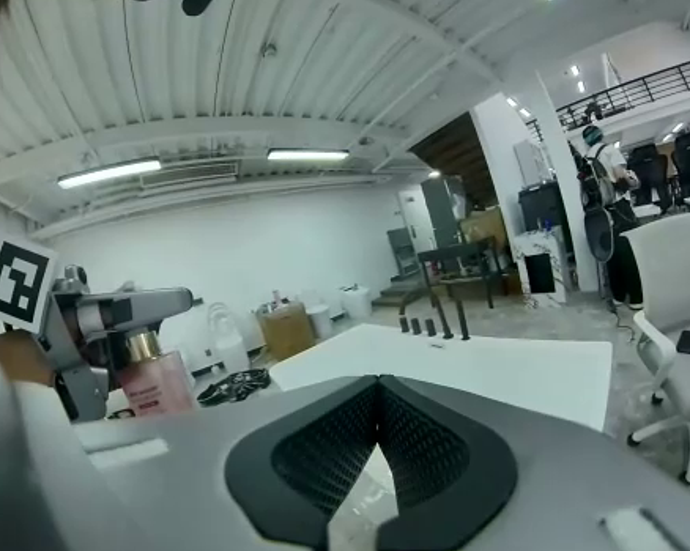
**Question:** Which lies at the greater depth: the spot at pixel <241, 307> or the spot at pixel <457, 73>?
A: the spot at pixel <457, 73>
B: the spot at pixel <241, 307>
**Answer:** B

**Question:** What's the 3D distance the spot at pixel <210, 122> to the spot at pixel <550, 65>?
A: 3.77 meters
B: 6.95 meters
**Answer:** A

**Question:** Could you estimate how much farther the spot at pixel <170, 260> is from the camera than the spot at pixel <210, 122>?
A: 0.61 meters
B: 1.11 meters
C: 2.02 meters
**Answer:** B

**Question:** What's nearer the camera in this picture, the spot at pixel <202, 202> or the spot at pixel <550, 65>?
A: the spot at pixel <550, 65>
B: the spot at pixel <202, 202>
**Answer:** A

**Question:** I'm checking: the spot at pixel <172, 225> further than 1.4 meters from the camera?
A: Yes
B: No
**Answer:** A

